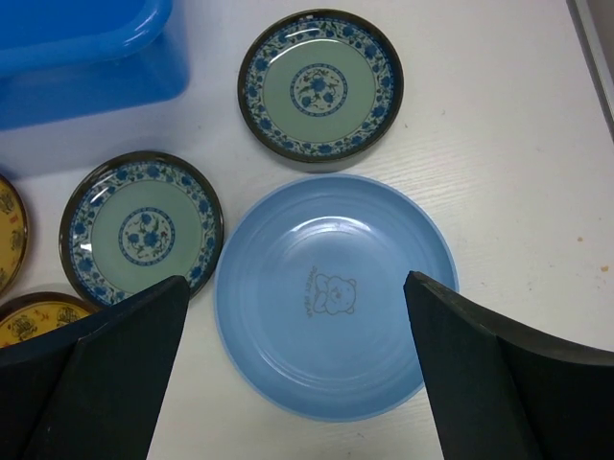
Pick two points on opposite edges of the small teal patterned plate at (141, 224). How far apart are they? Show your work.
Actual size ≈ 15.3 cm
Opposite edges: (60, 236), (222, 216)
Apparent size = √((222 − 60)² + (236 − 216)²) = 163 px
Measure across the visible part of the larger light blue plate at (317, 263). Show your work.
Actual size ≈ 20.6 cm
Opposite edges: (289, 410), (371, 180)
Apparent size = √((371 − 289)² + (410 − 180)²) = 244 px
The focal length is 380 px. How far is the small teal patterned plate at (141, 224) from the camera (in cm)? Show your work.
Depth = focal length × actual size ÷ apparent size = 380 × 15.3 ÷ 163 = 35.7 cm
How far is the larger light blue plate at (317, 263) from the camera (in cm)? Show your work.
Depth = focal length × actual size ÷ apparent size = 380 × 20.6 ÷ 244 = 32.1 cm
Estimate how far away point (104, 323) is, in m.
0.094
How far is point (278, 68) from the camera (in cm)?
37.4
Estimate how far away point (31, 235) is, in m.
0.362
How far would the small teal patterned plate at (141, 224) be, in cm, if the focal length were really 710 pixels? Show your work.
Depth = focal length × actual size ÷ apparent size = 710 × 15.3 ÷ 163 = 66.6 cm
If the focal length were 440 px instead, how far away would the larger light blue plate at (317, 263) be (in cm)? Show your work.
Depth = focal length × actual size ÷ apparent size = 440 × 20.6 ÷ 244 = 37.1 cm
